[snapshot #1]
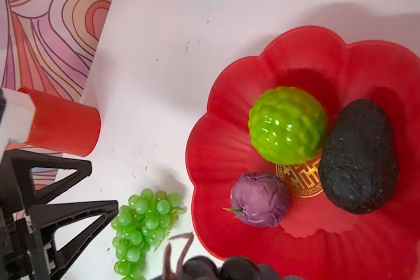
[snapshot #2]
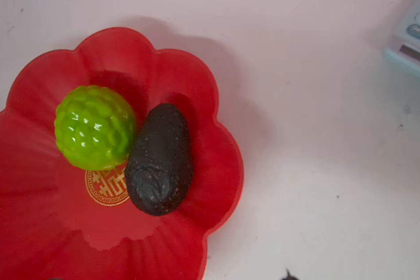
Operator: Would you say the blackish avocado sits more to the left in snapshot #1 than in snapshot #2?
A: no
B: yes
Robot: A
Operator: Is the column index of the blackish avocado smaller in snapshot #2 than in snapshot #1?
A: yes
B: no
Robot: A
